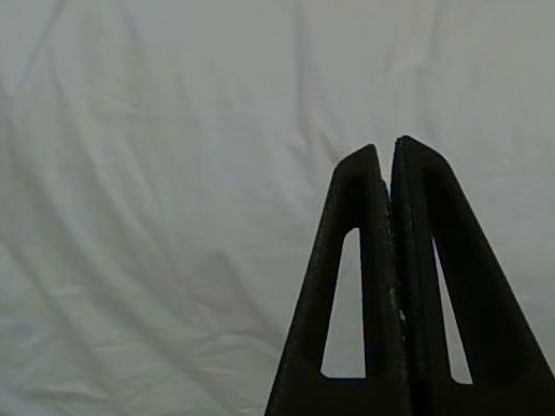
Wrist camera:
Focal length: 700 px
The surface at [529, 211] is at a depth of forty-four centimetres.
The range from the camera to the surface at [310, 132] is forty-eight centimetres.
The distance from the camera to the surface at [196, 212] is forty-nine centimetres.
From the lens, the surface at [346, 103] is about forty-eight centimetres away.
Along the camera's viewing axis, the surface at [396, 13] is fifty-two centimetres out.
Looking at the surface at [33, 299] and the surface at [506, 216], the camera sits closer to the surface at [506, 216].
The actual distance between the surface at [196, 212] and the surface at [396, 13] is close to twenty-one centimetres.
